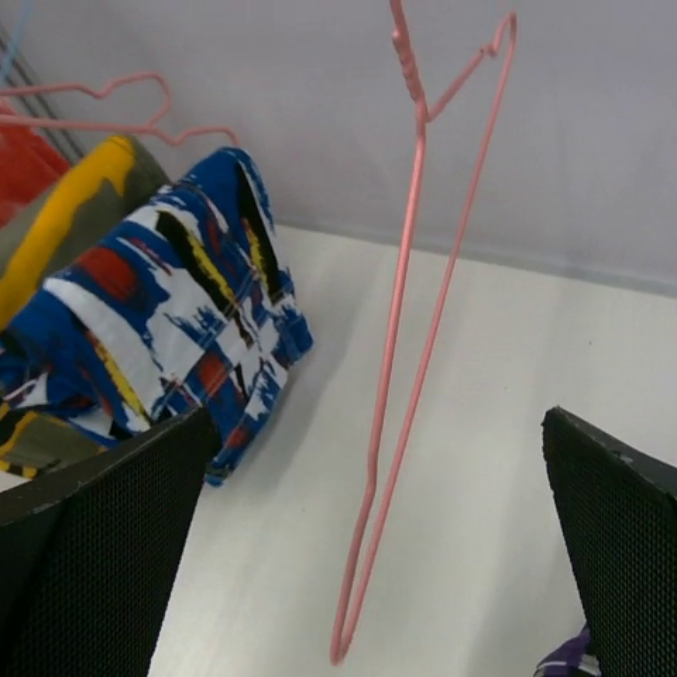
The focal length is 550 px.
**Question:** Looking down the gripper's axis, how far ahead of the tips is the cloth @ x=114, y=179 (mm)?
**Answer:** 308

**Question:** Operator question: is the blue patterned garment @ x=175, y=316 on the right of the gripper? Reply YES or NO.
**Answer:** NO.

**Question:** In gripper-forward terms, how far away is the blue patterned garment @ x=175, y=316 from the tips (mm)?
**Answer:** 205

**Question:** Which way should I jog the tool to line it up with the cloth @ x=114, y=179, left or right?
**Answer:** left

